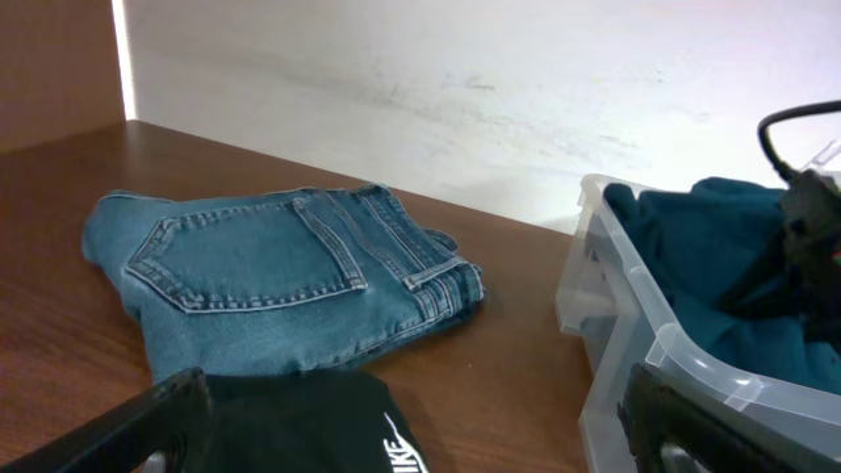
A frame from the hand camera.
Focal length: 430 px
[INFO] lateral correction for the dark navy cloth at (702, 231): Right.
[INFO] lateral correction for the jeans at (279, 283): Left.
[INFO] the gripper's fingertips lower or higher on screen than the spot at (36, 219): Lower.
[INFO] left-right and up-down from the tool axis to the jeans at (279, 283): 0.104 m to the left and 0.094 m down.
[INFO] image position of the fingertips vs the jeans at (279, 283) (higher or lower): Lower.
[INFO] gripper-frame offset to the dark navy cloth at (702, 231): 0.211 m to the right, 0.064 m down and 0.217 m forward.
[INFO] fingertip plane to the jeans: 0.193 m.
